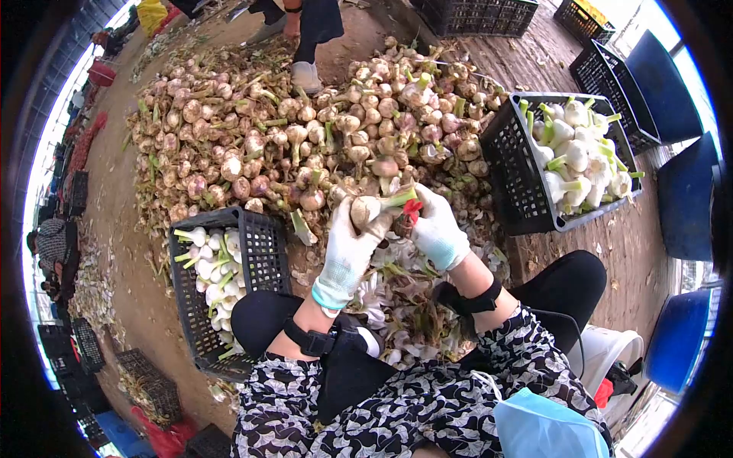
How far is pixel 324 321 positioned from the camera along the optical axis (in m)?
0.269

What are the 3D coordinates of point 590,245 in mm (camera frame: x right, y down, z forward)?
(701, 81, 494)

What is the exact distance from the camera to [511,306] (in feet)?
0.854

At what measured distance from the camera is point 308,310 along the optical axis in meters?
0.265

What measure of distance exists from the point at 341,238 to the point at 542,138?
489 mm

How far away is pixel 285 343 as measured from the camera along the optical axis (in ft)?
0.857

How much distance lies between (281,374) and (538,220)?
53.7cm

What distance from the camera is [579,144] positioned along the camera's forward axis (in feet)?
0.964

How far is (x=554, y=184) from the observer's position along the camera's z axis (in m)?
0.345

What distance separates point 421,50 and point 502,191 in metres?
0.613

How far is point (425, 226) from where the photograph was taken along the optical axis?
0.276 metres

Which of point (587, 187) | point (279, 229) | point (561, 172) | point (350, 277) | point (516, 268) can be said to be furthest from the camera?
point (279, 229)

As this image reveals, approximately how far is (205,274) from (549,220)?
32.19 inches

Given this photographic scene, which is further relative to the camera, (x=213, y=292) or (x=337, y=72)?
(x=337, y=72)

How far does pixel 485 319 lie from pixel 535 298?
198 mm

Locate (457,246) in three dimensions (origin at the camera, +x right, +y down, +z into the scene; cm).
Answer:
(10.5, 3.2, 26.9)

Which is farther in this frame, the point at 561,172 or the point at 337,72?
the point at 337,72

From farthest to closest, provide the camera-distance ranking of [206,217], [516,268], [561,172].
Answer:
[516,268]
[206,217]
[561,172]

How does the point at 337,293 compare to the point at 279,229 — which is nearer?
the point at 337,293

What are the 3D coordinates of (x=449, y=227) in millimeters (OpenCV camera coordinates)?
(98, 10, 279)

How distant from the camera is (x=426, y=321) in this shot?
0.580 m

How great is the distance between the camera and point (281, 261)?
0.646m

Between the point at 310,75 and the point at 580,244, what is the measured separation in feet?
3.349
